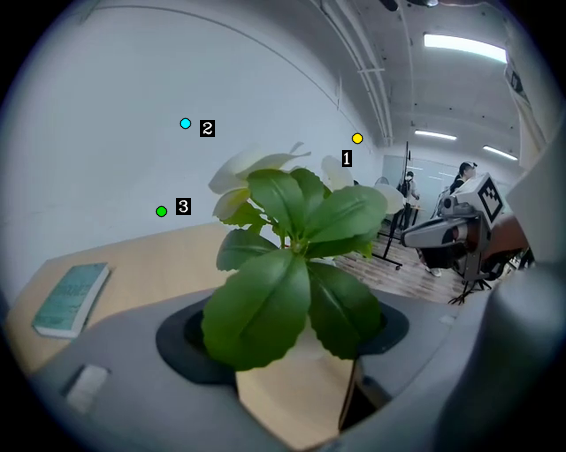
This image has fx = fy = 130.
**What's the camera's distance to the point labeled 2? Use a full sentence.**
The picture puts the point labeled 2 at a depth of 0.478 meters.

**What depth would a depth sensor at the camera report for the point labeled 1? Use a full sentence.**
From the lens, the point labeled 1 is about 2.194 meters away.

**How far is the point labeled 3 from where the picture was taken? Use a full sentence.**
The distance between the lens and the point labeled 3 is 0.517 meters.

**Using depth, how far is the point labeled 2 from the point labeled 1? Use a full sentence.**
From the point labeled 2 to the point labeled 1 it is 2.866 meters.

